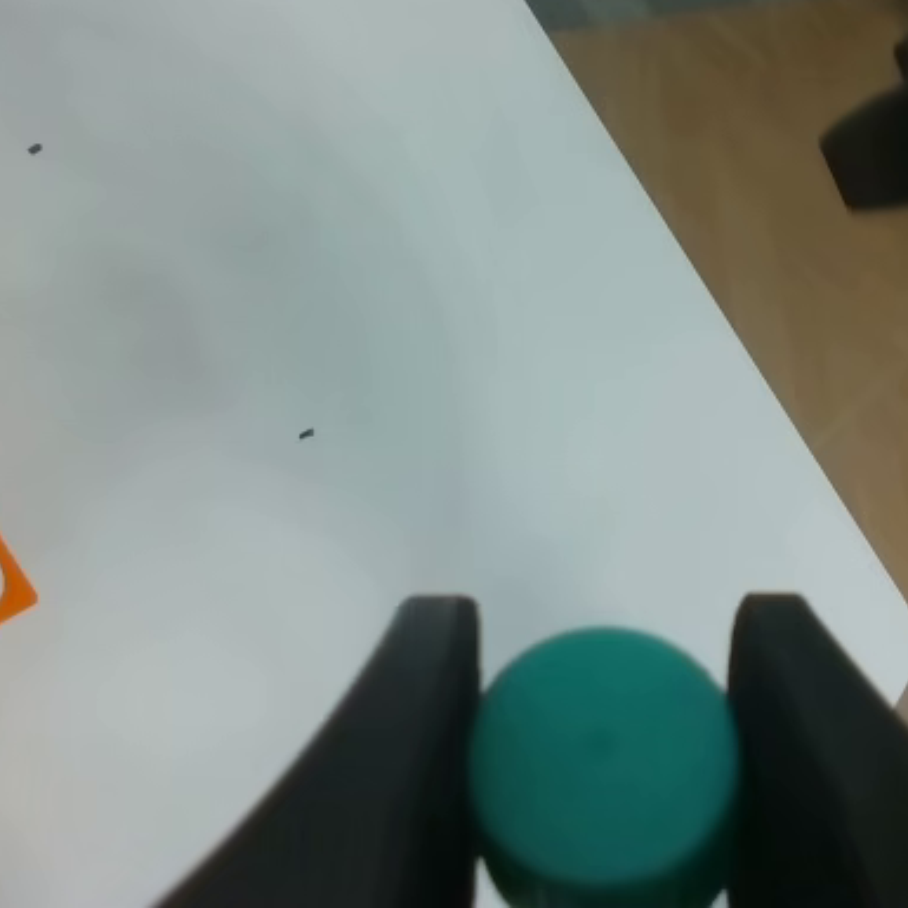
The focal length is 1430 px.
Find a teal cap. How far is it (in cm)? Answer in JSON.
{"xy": [604, 762], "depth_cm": 10.8}
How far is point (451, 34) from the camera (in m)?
0.652
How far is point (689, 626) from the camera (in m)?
0.565
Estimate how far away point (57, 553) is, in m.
0.374
